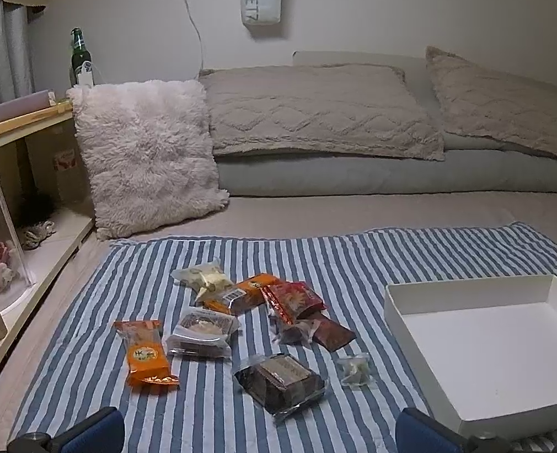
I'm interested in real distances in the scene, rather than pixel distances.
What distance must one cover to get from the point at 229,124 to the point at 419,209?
1.852 feet

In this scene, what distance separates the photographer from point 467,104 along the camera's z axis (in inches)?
49.21

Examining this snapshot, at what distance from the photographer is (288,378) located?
1.350ft

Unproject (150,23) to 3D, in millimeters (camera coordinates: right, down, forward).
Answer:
(-428, -740, 1286)

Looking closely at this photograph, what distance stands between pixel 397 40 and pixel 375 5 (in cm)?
15.8

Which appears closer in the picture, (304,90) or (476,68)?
(304,90)

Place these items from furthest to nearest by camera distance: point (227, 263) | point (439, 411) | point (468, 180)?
point (468, 180), point (227, 263), point (439, 411)

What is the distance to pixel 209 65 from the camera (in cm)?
138.1

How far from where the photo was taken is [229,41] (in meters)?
1.357

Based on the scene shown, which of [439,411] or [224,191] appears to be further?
[224,191]

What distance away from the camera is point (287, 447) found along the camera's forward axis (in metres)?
0.356

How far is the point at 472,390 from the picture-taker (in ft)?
1.382

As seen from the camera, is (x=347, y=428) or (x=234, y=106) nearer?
(x=347, y=428)

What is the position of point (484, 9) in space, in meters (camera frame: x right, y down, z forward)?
(0.834, -0.945, 1.380)

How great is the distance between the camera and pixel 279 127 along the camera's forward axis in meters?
1.137

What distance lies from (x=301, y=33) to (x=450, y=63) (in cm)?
55.2

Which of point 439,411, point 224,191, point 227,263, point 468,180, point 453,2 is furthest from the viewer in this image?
point 453,2

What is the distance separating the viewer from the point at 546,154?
1231 mm

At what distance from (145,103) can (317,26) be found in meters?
0.783

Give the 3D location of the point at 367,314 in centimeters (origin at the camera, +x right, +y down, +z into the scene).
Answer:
(13.5, 13.0, 60.5)

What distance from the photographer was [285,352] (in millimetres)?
515

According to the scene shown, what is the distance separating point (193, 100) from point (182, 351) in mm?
726

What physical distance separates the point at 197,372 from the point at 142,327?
103 millimetres
